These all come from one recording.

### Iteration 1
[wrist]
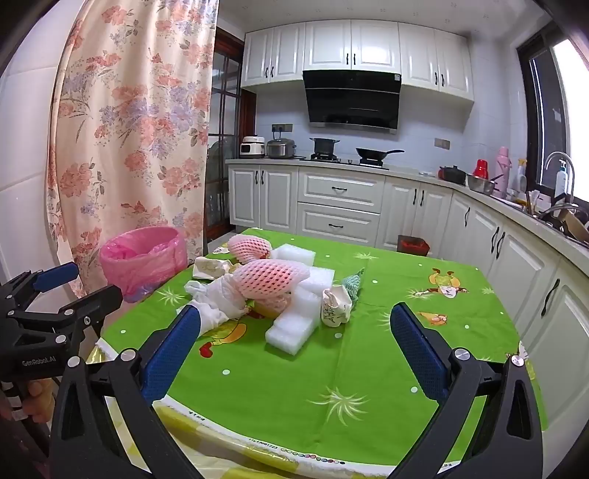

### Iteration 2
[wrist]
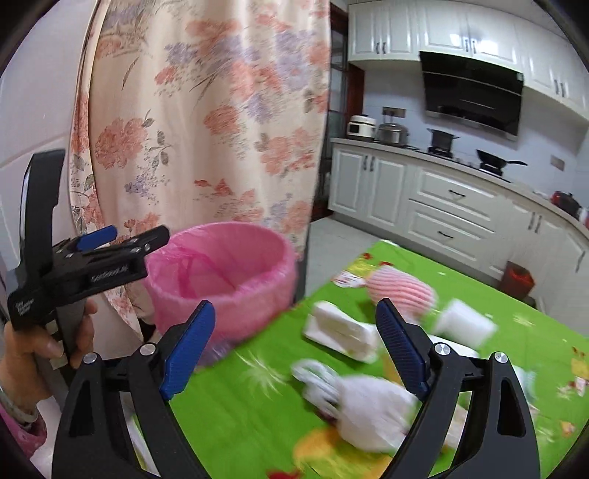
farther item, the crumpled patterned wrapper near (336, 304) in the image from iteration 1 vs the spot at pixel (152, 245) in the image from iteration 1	the spot at pixel (152, 245) in the image from iteration 1

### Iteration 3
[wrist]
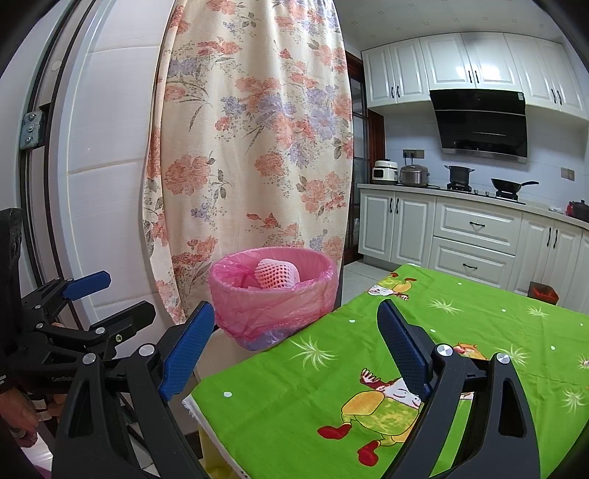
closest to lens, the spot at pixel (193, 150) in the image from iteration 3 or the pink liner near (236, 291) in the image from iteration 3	the pink liner near (236, 291) in the image from iteration 3
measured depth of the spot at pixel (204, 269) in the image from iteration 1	49 cm
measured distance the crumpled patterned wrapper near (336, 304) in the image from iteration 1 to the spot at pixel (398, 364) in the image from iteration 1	14 cm
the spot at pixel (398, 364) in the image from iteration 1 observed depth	28 cm
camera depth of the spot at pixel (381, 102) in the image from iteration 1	169 cm
